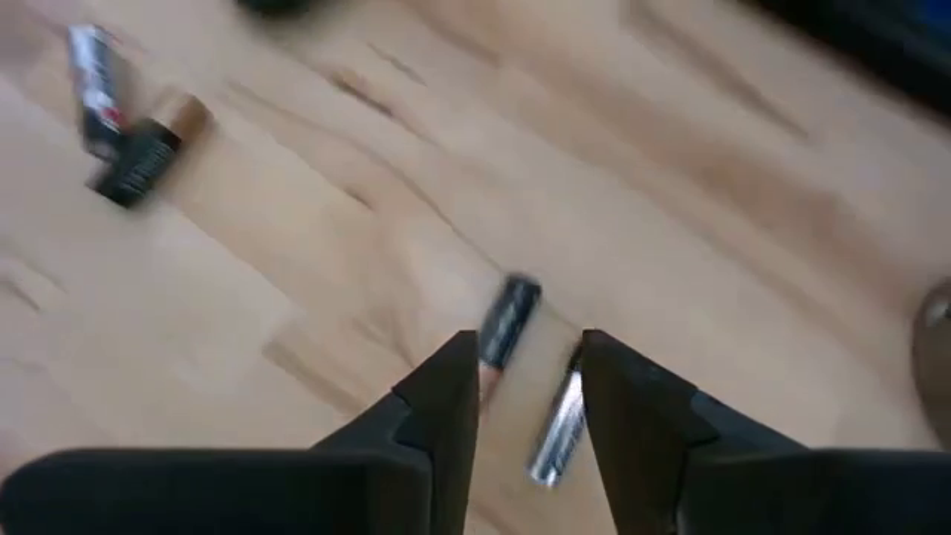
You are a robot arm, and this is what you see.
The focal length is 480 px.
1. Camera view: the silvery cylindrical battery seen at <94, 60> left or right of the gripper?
left
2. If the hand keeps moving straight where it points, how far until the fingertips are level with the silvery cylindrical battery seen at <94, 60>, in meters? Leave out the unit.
0.102
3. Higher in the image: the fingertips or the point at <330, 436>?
the fingertips
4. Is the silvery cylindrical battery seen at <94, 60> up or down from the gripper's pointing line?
up
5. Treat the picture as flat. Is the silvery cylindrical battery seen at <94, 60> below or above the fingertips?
above
